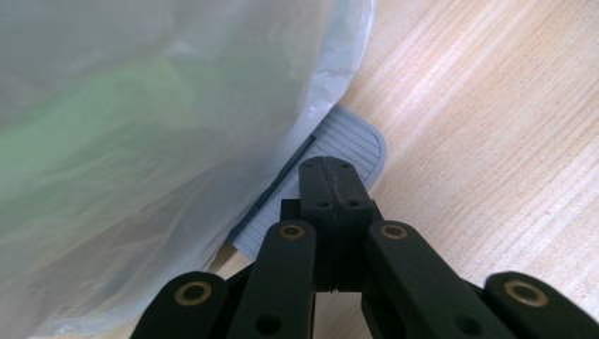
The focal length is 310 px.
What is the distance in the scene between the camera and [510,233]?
0.104 meters

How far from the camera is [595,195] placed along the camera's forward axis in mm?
100

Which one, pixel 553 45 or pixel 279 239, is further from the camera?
pixel 553 45

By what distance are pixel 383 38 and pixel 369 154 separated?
0.206 ft

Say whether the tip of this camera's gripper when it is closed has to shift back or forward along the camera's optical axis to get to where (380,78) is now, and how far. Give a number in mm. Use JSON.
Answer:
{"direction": "forward", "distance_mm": 25}

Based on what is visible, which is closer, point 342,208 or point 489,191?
point 342,208

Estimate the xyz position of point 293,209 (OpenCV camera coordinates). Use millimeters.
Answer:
(-2, 11, 87)

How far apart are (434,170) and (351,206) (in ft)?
0.192

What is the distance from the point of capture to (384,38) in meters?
0.145

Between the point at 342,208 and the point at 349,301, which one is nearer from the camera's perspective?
the point at 342,208

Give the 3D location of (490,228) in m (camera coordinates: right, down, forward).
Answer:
(0.067, 0.020, 0.107)

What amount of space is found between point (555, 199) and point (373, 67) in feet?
0.286

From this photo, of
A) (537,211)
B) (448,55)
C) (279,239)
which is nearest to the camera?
(279,239)

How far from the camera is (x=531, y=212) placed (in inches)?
4.10

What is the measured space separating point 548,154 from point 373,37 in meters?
0.088

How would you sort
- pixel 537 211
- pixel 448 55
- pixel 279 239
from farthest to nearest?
pixel 448 55, pixel 537 211, pixel 279 239

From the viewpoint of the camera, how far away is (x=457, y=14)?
13.7cm

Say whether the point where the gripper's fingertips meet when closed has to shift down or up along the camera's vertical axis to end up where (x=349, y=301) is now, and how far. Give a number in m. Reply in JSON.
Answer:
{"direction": "down", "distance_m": 0.041}

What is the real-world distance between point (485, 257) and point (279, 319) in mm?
88

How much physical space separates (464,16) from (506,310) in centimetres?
13.1

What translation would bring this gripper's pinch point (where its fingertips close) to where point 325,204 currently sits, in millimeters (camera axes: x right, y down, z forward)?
(-3, 1, -35)

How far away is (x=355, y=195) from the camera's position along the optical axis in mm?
81

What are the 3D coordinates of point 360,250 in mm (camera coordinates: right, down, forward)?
(16, 21, 78)

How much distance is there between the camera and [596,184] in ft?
0.332

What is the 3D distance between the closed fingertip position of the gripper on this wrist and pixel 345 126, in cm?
2.7

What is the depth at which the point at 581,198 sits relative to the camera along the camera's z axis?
101mm

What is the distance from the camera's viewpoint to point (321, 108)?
12.5 cm
